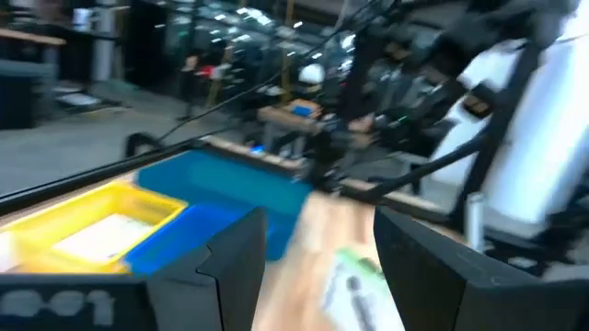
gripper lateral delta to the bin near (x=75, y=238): 268 mm left
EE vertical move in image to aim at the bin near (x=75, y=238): down
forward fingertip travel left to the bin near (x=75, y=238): 196 mm
